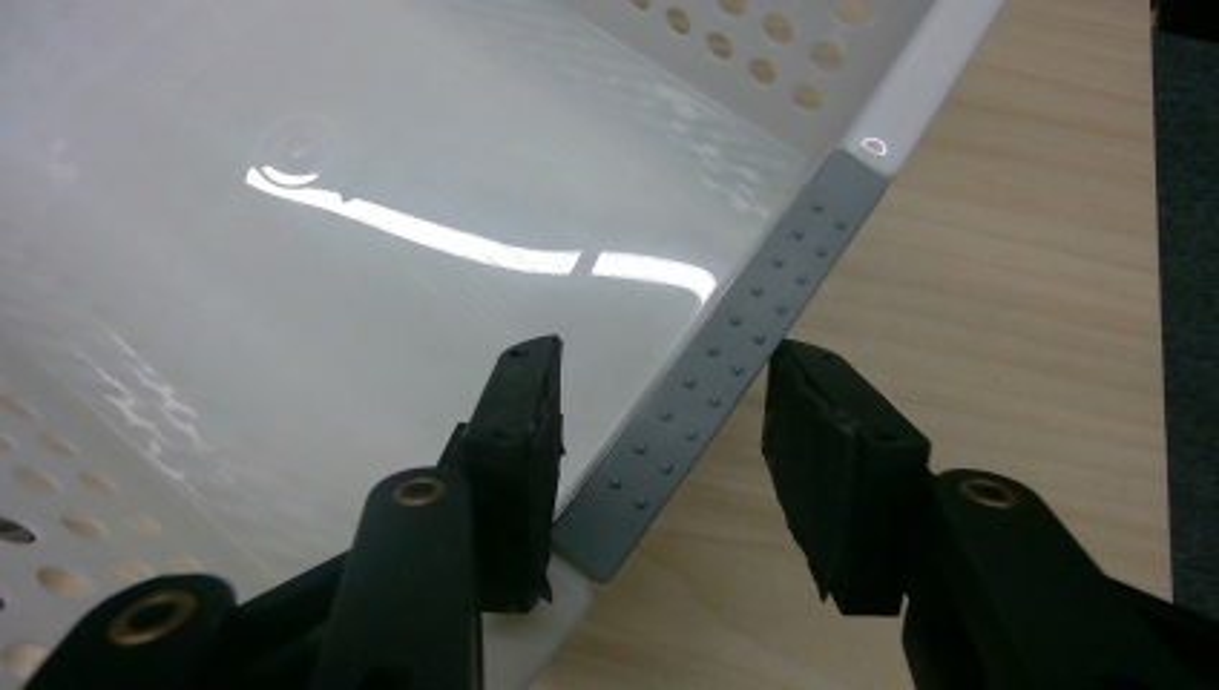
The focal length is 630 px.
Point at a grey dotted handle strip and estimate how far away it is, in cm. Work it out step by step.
Location: (748, 352)
Opposite edges: (573, 561), (862, 167)
Size in pixels = √((862 - 573)² + (561 - 167)²) = 489 px
True size ≈ 7.9 cm
Distance from the camera = focal length · true size / size in pixels = 630 · 7.9 / 489 = 10.2 cm
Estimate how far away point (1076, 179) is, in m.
0.200
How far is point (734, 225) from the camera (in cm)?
19.5
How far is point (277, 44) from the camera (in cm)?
21.5
